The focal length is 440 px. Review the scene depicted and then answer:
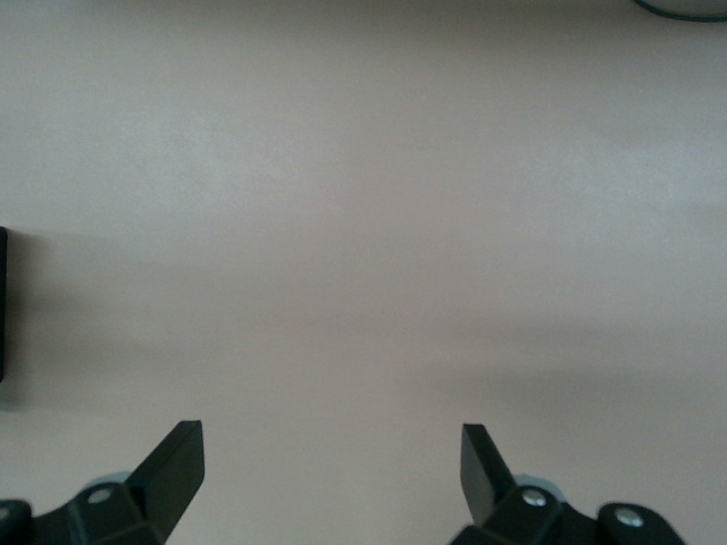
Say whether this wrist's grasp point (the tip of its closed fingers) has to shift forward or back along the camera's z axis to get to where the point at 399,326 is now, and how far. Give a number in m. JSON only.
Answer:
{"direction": "forward", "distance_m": 0.396}

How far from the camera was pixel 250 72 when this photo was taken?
529 mm

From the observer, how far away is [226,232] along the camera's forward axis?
55.1 cm

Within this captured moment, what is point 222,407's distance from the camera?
57.7 centimetres

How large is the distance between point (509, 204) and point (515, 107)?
0.117 m

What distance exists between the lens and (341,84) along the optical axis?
1.733 ft

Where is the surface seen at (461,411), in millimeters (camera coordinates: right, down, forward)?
(124, 179, 571)

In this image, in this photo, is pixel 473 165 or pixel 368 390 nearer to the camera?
pixel 473 165

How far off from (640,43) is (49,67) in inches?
28.04

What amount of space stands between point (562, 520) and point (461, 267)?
0.461m

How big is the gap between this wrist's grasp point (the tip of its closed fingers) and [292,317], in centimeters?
40.6

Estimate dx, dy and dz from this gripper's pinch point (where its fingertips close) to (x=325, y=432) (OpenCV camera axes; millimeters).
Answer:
(-43, 148, 415)

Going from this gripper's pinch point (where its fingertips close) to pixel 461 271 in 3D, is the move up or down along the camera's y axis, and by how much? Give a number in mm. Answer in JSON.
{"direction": "up", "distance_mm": 63}

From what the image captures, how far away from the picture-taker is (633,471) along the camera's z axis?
1.888ft

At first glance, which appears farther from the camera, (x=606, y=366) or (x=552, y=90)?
(x=606, y=366)

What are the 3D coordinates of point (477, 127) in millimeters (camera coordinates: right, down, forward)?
(135, -177, 530)

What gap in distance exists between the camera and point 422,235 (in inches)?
21.51

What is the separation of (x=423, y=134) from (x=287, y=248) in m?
0.217

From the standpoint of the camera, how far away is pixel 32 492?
1.950 feet

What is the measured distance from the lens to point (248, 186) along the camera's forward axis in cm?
54.4

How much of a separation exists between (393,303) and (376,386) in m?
0.111

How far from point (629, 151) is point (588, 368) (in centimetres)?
27.4

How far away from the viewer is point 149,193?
1.798 ft

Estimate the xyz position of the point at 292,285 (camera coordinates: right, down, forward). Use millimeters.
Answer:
(-93, 14, 557)

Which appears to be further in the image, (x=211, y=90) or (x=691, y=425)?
(x=691, y=425)
